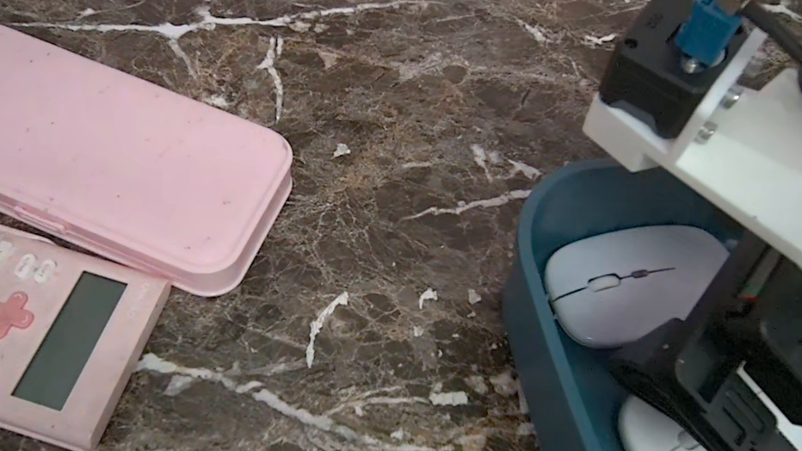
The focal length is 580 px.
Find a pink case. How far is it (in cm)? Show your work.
Position in the image: (110, 160)
Opposite edges: (48, 232), (116, 68)
Apparent size = sqrt((116 - 48)^2 + (232 - 68)^2) = 178 px
Physical size ≈ 9.3 cm
Depth = focal length * physical size / apparent size = 580 * 9.3 / 178 = 30.3 cm
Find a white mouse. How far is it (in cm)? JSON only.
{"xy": [626, 282], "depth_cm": 28.6}
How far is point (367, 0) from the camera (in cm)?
42.1
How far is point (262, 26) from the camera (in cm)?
39.5
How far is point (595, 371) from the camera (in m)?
0.29
